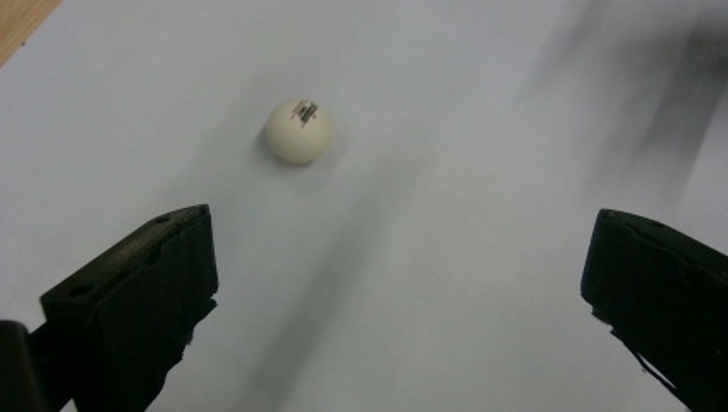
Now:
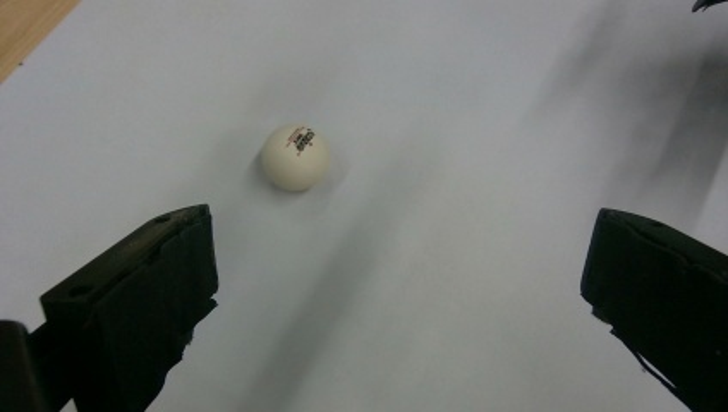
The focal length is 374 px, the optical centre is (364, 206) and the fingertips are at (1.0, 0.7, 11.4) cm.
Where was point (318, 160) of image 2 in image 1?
[321, 133]
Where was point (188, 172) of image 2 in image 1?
[192, 150]
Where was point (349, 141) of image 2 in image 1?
[349, 116]
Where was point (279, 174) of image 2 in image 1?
[283, 146]
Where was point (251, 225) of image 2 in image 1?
[256, 200]
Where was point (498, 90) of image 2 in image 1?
[492, 69]
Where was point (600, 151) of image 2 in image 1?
[588, 132]
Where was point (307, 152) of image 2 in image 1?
[310, 125]
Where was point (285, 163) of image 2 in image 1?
[290, 136]
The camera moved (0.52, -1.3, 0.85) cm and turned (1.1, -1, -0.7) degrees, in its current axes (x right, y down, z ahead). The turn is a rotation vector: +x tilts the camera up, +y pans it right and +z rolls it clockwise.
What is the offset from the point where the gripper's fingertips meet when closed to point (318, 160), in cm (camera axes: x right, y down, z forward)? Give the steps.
Same point in image 1: (321, 133)
Lens distortion: small
Corrected for the turn = (321, 133) rotated by (-1.1, 1, 0.7) degrees = (329, 140)
Disparity in y = 140 - 160 = -20 px
Pixels from centre = 140 - 206 = -66 px
Depth = (focal length * move down - pixels from centre * move ahead) / disparity = (374 * (-1.3) - (-66) * 0.85) / (-20) = (-486.2 - (-56.1)) / (-20) = -430.1 / (-20) = 21.5 cm
Right of the camera = (x - centre x) * depth / focal length = (318 - 364) * 21.5 / 374 = -2.6 cm
Down from the camera = (y - centre y) * depth / focal length = (160 - 206) * 21.5 / 374 = -2.6 cm
Offset = (right, down, depth) - fingertips = (-2.6, -2.6, 21.5) - (1.0, 0.7, 11.4) = (-3.6, -3.3, 10.1) cm
Would closing now pinch that exact spot? no
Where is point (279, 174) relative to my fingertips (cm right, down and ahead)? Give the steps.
Same point in image 1: (283, 146)
Lens distortion: small
Corrected for the turn = (283, 146) rotated by (-1.1, 1, 0.7) degrees = (291, 153)
Disparity in y = 153 - 174 = -21 px
Pixels from centre = 153 - 206 = -53 px
Depth = (focal length * move down - pixels from centre * move ahead) / disparity = (374 * (-1.3) - (-53) * 0.85) / (-21) = (-486.2 - (-45.05)) / (-21) = -441.15 / (-21) = 21.0 cm
Right of the camera = (x - centre x) * depth / focal length = (279 - 364) * 21.0 / 374 = -4.8 cm
Down from the camera = (y - centre y) * depth / focal length = (174 - 206) * 21.0 / 374 = -1.8 cm
Offset = (right, down, depth) - fingertips = (-4.8, -1.8, 21.0) - (1.0, 0.7, 11.4) = (-5.8, -2.5, 9.6) cm
Would closing now pinch that exact spot? no
